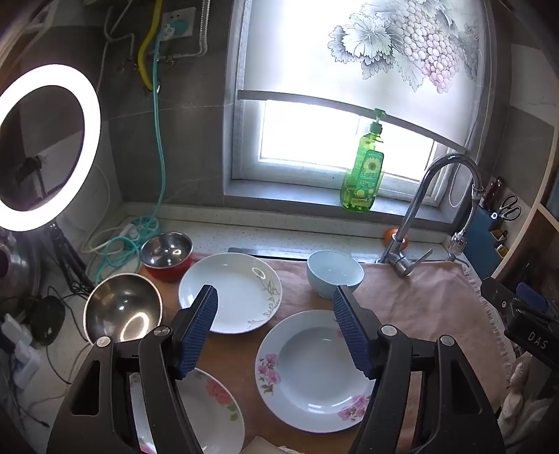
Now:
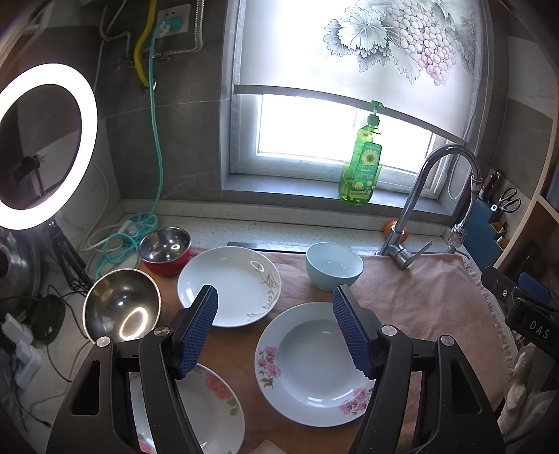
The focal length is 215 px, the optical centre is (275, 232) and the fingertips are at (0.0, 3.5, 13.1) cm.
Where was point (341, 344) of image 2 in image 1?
[342, 350]
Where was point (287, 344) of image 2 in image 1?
[287, 351]
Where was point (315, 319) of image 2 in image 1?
[316, 326]
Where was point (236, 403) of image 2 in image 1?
[236, 408]
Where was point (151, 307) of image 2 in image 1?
[152, 312]
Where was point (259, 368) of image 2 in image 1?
[260, 375]
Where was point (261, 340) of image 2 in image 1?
[261, 347]
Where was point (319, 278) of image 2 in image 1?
[320, 286]
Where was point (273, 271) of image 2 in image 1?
[274, 278]
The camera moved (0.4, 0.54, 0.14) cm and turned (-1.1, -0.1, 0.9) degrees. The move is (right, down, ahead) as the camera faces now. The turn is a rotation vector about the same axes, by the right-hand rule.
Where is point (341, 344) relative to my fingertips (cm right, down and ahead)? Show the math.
Match in image 1: (342, 350)
Lens distortion: too large to triangulate
Depth ~ 29.7 cm
Right of the camera ~ 10.5 cm
Down from the camera ~ 17.9 cm
From the fingertips = (right, down, depth) - fingertips = (10.5, 17.9, 29.7) - (0.0, 3.5, 13.1) = (10.5, 14.4, 16.6) cm
Between the fingers? no
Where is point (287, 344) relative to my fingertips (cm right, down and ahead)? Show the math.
Match in image 1: (287, 351)
Lens distortion: too large to triangulate
Depth ~ 28.8 cm
Right of the camera ~ 1.7 cm
Down from the camera ~ 16.7 cm
From the fingertips = (right, down, depth) - fingertips = (1.7, 16.7, 28.8) - (0.0, 3.5, 13.1) = (1.7, 13.2, 15.7) cm
Between the fingers? no
